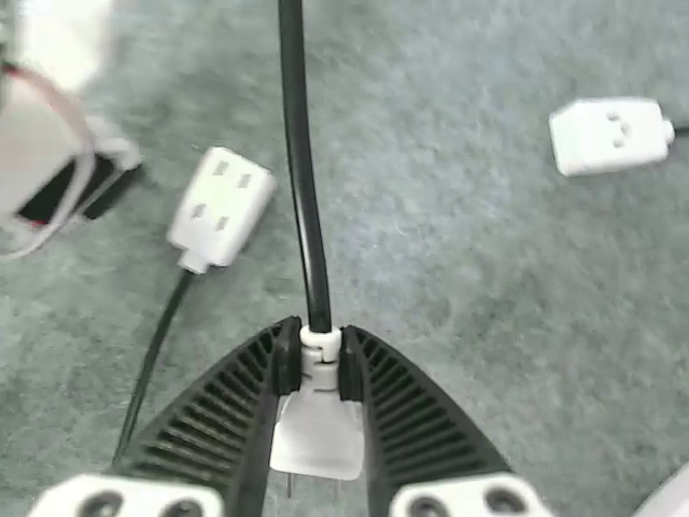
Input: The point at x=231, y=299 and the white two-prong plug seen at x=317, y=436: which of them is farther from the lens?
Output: the point at x=231, y=299
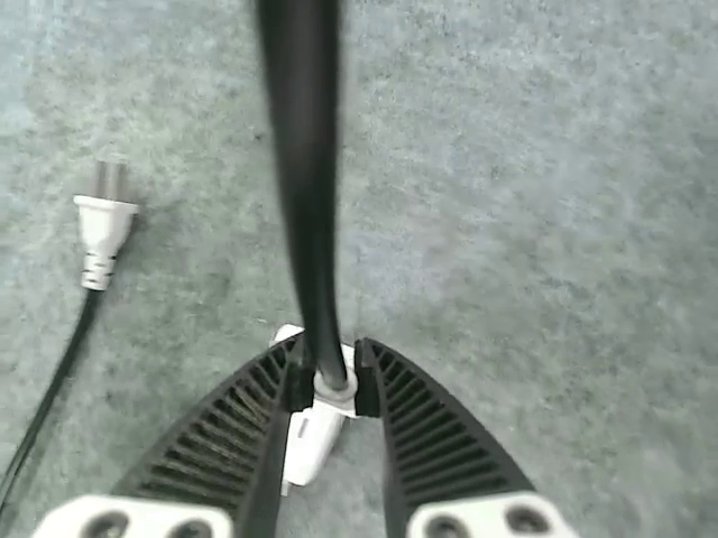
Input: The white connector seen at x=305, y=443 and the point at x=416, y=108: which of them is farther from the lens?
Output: the point at x=416, y=108
